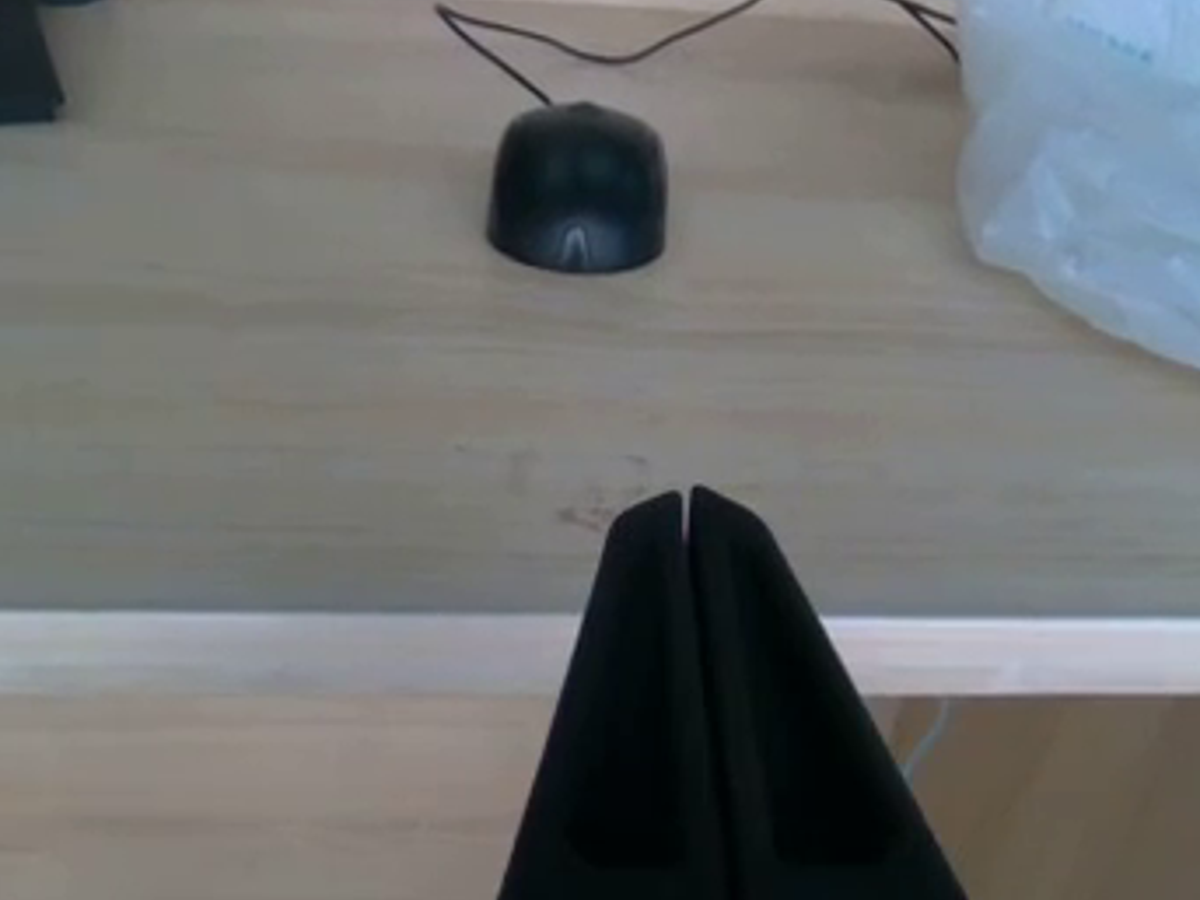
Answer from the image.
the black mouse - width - 5cm
